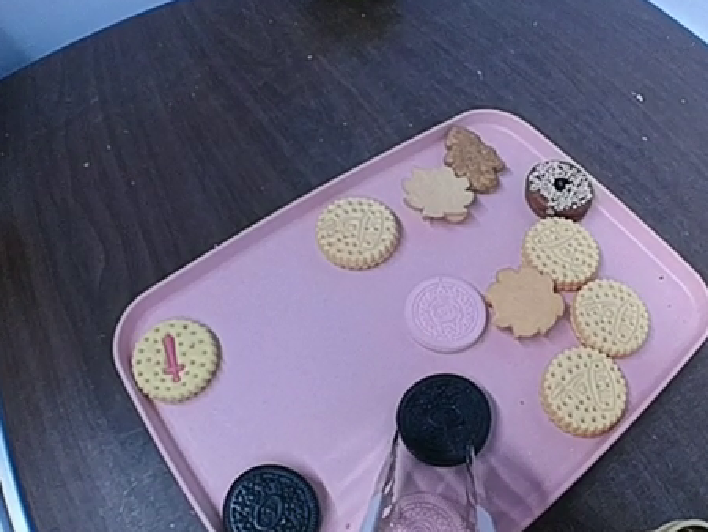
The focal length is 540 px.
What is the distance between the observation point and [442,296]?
289 millimetres

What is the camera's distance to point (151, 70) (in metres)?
0.429

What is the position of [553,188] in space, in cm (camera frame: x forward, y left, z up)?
(31.5, -12.3, 5.0)

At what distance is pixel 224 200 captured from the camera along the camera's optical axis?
1.120 ft

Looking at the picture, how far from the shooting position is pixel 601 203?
0.323 m

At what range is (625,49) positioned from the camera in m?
0.438

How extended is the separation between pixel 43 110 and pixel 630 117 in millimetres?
502

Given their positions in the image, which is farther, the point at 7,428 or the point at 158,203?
the point at 158,203

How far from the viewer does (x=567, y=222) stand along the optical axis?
0.306 m

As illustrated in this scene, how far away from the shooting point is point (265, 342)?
28.3 cm

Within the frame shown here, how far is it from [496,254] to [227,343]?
162 millimetres

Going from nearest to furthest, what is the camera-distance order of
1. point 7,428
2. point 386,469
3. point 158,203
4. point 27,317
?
point 386,469, point 7,428, point 27,317, point 158,203

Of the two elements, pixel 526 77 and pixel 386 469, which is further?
pixel 526 77

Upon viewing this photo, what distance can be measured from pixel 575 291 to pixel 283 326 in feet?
0.546

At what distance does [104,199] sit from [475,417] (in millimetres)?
283

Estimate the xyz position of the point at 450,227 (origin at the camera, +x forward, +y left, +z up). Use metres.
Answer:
(0.318, -0.058, 0.023)

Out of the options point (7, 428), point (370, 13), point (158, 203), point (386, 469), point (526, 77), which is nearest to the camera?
point (386, 469)

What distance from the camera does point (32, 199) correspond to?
354 millimetres

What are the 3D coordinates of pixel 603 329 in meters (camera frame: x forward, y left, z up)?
(0.267, -0.135, -0.034)

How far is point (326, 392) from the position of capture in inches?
10.47

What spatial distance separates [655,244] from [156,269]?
31.3cm

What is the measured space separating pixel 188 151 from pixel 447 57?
223 mm
